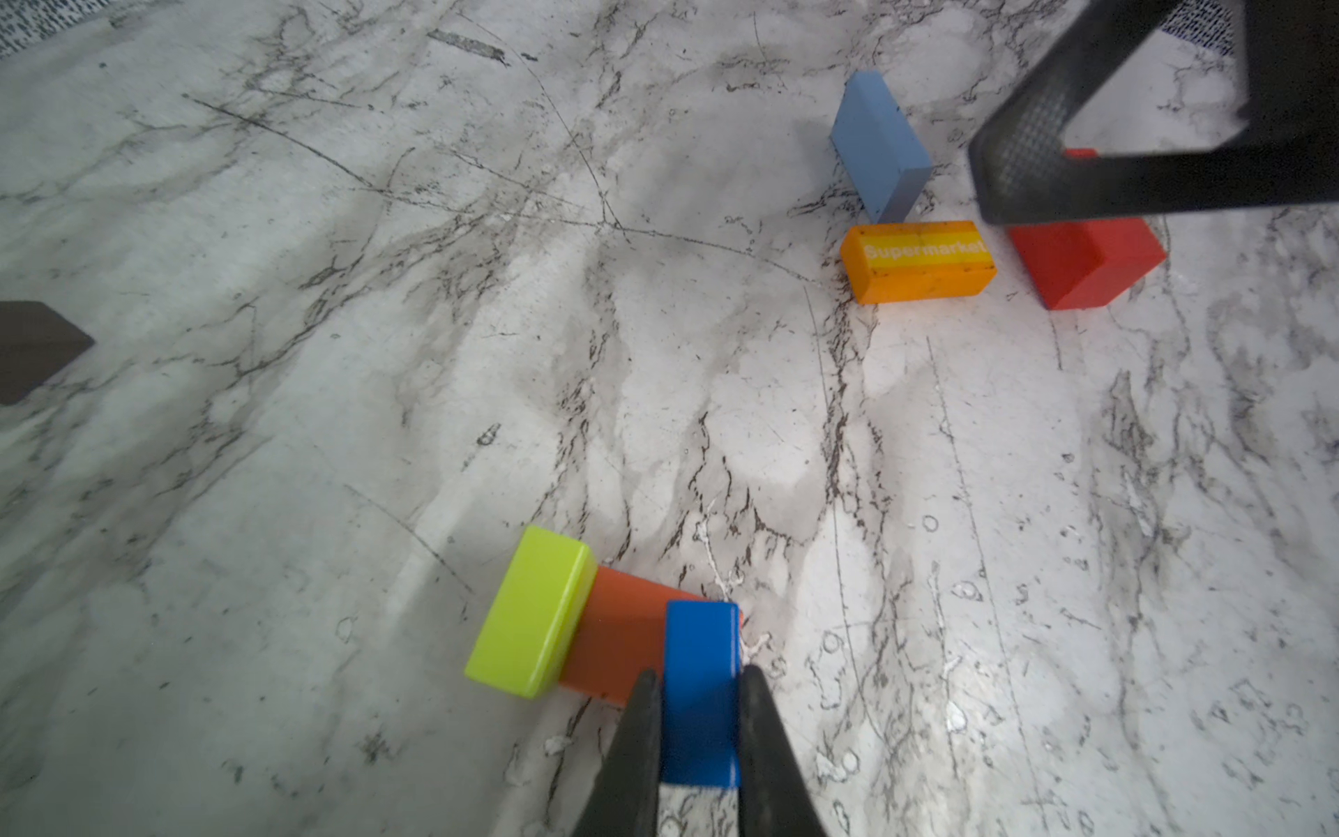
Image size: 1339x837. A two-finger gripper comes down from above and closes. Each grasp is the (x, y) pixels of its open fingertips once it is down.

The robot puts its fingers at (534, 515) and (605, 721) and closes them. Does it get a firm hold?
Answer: Yes

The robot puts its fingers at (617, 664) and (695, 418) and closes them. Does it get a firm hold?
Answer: No

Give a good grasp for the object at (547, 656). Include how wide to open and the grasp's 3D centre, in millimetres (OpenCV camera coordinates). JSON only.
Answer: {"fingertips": [[487, 592], [621, 642]], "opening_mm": 38, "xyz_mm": [-36, 47, 125]}

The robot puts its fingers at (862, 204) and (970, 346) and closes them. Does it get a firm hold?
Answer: No

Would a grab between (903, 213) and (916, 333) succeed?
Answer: No

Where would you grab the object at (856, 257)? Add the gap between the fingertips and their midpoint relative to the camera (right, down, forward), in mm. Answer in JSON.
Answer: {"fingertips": [[831, 287], [1001, 284]], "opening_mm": 79, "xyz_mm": [98, -57, 200]}

